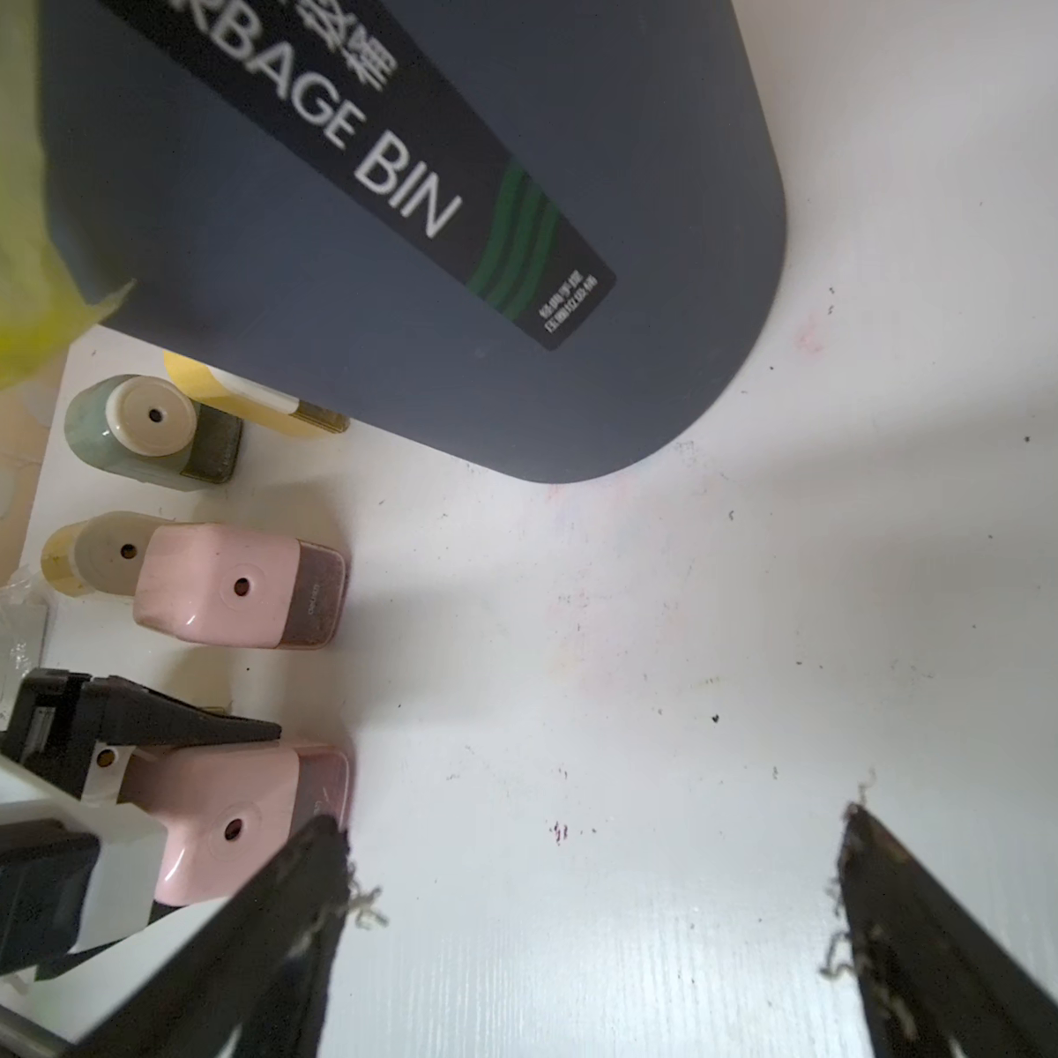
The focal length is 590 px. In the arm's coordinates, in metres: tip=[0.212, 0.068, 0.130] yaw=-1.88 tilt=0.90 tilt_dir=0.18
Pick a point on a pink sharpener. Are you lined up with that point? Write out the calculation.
Pink sharpener: pixel (215, 823)
Spot straight below the gripper: (783, 786)
Error right in the image: about -0.228 m
Error up in the image: about -0.021 m
Image right, in the arm's axes = (cos(yaw), sin(yaw)) = (cos(-1.88), sin(-1.88)) = (-0.304, -0.953)
Image up, in the arm's axes = (-sin(yaw), cos(yaw)) = (0.953, -0.304)
Move = error right * image right + error up * image up = -0.228 * (-0.304, -0.953) + (-0.021) * (0.953, -0.304) = (0.049, 0.224) m
New position = tip + move = (0.212, 0.068) + (0.049, 0.224) = (0.261, 0.292) m
Distance to move = sqrt(0.049^2 + 0.224^2) = 0.229 m
Lined up (within 0.02 m)? 0.229 >= 0.02, so no
